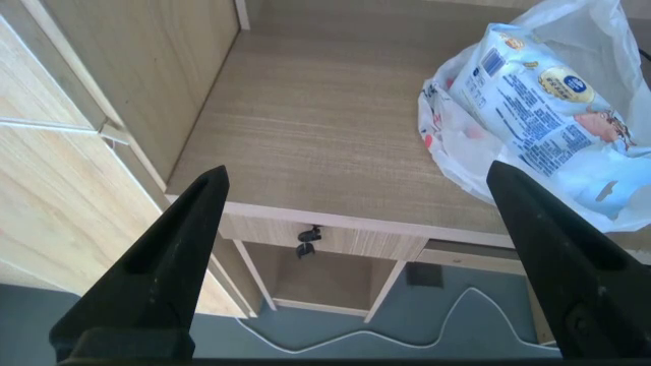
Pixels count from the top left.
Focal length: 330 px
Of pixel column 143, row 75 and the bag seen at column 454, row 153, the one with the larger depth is the bag seen at column 454, row 153.
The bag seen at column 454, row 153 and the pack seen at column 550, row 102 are 4.1 inches apart.
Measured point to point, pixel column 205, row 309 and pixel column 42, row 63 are 28.4 inches apart.
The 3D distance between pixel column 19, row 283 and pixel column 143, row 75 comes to 34.0 inches.
